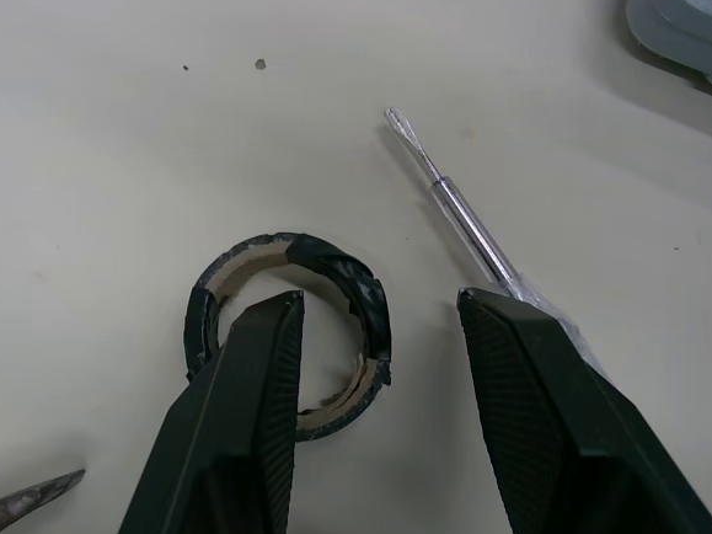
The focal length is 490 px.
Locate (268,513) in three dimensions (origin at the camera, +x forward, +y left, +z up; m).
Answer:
(0.062, 0.012, -0.032)

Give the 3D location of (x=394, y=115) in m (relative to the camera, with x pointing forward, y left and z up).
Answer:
(0.123, -0.010, 0.039)

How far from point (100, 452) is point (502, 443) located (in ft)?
0.270

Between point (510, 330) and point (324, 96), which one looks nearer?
point (510, 330)

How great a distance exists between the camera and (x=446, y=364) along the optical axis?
10.6cm

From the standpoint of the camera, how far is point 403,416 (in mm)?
100

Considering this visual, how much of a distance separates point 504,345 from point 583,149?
0.072 metres

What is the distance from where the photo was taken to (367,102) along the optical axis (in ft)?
0.409

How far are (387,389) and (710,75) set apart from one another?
0.120 metres

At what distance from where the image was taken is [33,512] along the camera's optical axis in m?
0.097

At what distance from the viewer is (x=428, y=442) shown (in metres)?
0.098

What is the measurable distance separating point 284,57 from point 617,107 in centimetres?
8.8

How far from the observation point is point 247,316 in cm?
7.8

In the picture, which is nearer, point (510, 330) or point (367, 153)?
point (510, 330)

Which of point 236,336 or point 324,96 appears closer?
point 236,336

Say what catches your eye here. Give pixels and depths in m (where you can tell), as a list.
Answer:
- black tape roll (362,294): 0.102 m
- clear-handled screwdriver (470,227)

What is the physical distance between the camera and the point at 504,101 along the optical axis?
12.4 centimetres

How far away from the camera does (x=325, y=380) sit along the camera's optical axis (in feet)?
0.343
